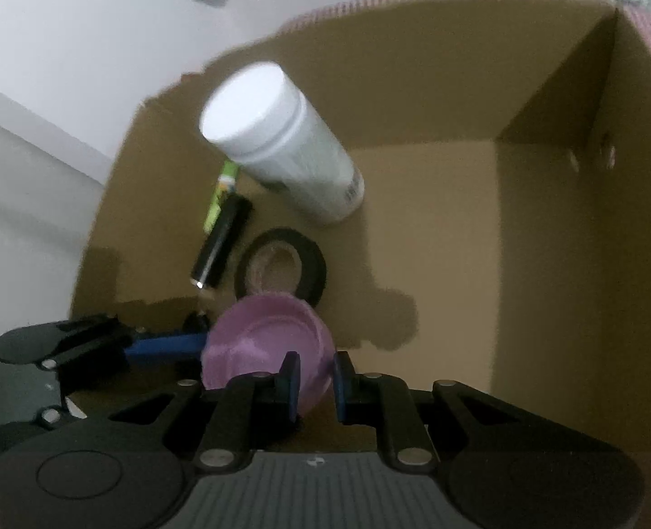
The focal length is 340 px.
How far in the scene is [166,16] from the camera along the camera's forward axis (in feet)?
2.102

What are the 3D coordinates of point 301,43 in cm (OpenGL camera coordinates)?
(-1.2, 11.4, -14.8)

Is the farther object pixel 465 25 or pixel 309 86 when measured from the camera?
pixel 309 86

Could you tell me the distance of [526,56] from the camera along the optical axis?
11.9 cm

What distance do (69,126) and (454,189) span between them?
2.455 feet

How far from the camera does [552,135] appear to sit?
0.528 feet

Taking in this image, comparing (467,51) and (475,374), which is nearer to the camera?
(467,51)

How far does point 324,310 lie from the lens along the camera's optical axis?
21.2 centimetres

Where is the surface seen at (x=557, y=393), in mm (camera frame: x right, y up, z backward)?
(122, -65, -137)

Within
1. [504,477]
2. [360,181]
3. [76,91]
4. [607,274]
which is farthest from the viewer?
[76,91]

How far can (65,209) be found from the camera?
81.8cm

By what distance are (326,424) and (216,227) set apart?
0.534 feet

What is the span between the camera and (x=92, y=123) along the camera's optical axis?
573mm

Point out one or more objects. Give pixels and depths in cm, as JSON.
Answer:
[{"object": "green tube", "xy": [222, 196], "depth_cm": 26.7}, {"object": "purple plastic lid", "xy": [265, 342], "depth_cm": 16.1}, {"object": "upright white bottle", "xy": [283, 151], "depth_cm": 15.2}, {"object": "box floor", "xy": [432, 242], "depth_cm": 19.4}, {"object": "black tape roll", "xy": [315, 269], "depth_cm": 20.8}, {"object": "black cylinder", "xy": [222, 246], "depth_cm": 25.0}]

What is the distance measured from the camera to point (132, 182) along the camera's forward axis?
0.205 m

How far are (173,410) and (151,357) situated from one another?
0.114 metres

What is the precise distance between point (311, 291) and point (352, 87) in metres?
0.124

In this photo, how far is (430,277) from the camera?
18.9 cm
